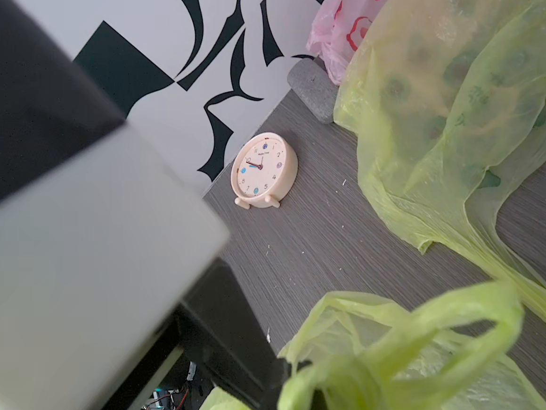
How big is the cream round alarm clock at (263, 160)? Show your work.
Actual size ≈ 13.1 cm
Edges: (262, 133), (266, 206)
Size in the image = √((266 - 262)² + (206 - 133)²) = 73 px
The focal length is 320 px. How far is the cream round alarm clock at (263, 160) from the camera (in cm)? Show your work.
Depth = focal length × actual size / size in the image = 320 × 13.1 / 73 = 57.4 cm
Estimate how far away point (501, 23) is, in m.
0.40
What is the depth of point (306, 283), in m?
0.46
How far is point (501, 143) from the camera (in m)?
0.38
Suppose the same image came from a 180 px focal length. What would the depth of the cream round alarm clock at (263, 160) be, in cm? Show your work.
Depth = focal length × actual size / size in the image = 180 × 13.1 / 73 = 32.3 cm
